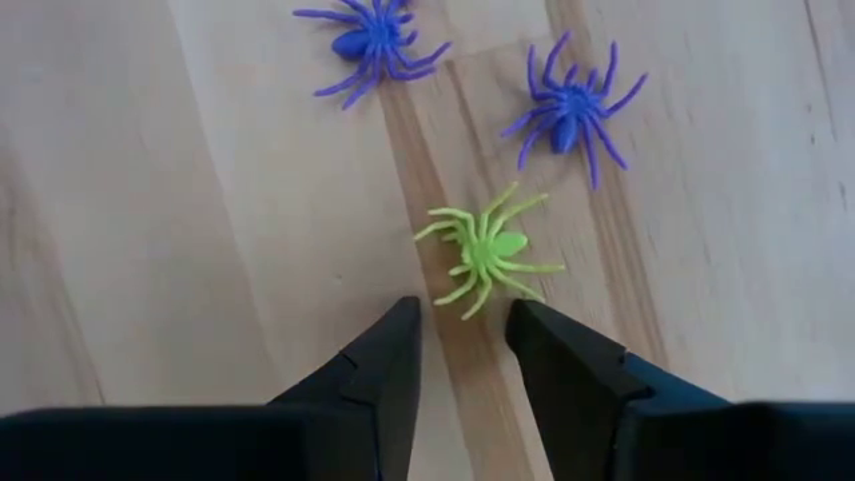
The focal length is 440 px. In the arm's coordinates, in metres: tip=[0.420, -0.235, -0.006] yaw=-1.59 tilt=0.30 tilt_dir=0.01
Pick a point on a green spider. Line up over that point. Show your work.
Green spider: pixel (488, 251)
Where the gripper would land: (477, 314)
Gap right in the image ≈ 0.002 m
Gap up in the image ≈ 0.016 m
Image right, in the arm's axes = (cos(yaw), sin(yaw)) = (cos(-1.59), sin(-1.59)) = (-0.019, -1.000)
Image up, in the arm's axes = (-sin(yaw), cos(yaw)) = (1.000, -0.019)
Move = gap right × image right + gap up × image up = 0.002 × (-0.019, -1.000) + 0.016 × (1.000, -0.019) = (0.016, -0.002) m
New position = tip + move = (0.420, -0.235) + (0.016, -0.002) = (0.436, -0.237) m
Length of the move = √(0.016² + (-0.002)²) = 0.016 m
Lined up already (within 0.02 m)? 0.016 < 0.02, so yes
